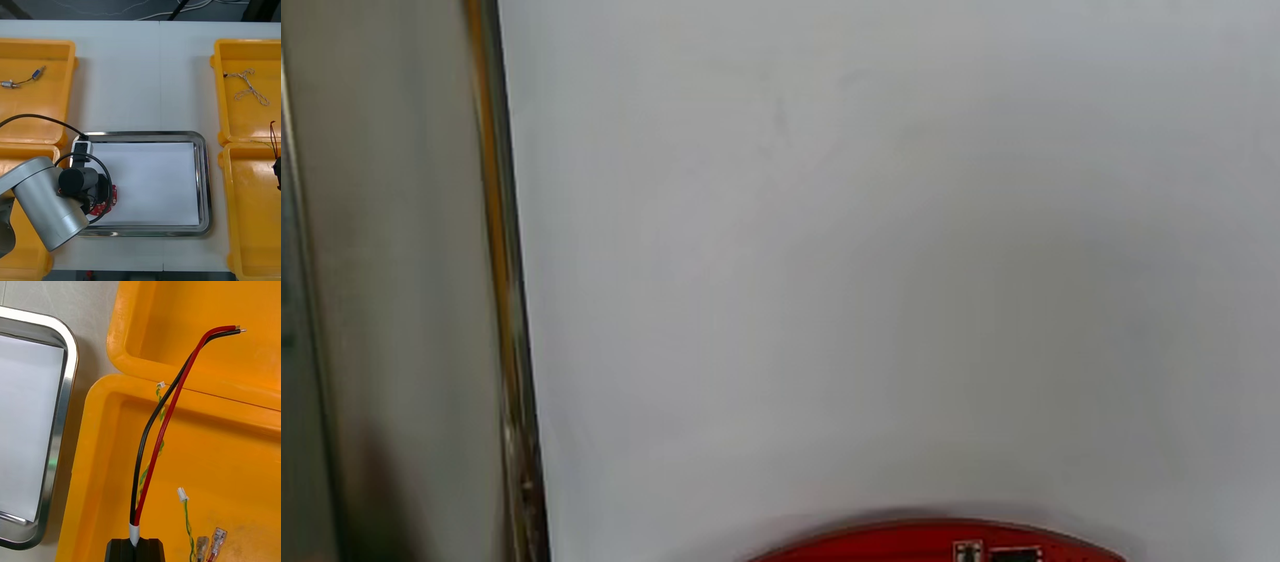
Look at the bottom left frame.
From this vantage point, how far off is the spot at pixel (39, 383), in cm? 26.3 cm, roughly.
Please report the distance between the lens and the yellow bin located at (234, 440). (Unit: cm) Looks like 24.9 cm.
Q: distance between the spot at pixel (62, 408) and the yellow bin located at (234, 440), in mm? 184 mm or so.
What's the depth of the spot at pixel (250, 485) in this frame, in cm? The spot at pixel (250, 485) sits about 25.1 cm away.
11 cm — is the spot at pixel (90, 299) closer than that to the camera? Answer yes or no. no
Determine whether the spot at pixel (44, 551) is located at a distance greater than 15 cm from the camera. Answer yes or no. yes
